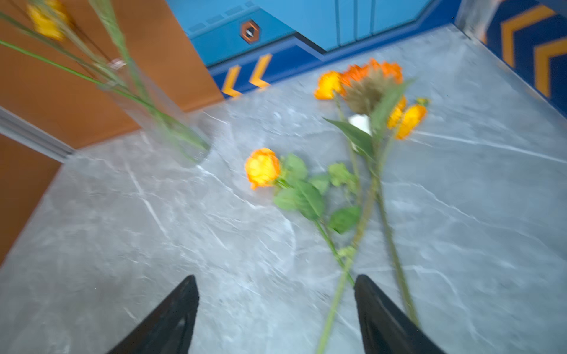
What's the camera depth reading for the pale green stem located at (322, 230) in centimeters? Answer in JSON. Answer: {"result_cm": 28.9}
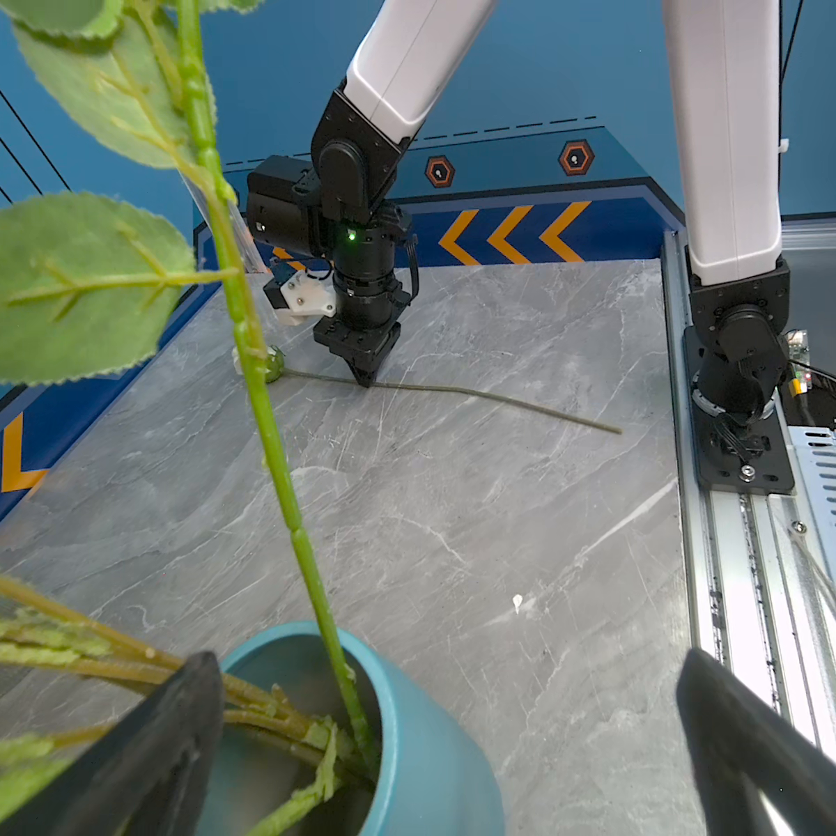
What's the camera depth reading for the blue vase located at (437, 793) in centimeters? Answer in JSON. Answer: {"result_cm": 15.6}
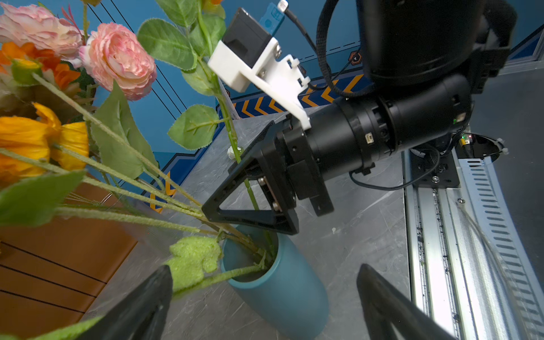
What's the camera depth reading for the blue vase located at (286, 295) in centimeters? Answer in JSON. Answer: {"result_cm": 19.8}
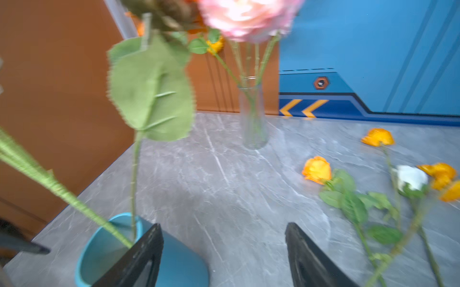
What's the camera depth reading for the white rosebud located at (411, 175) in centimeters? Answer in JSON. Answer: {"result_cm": 32.9}
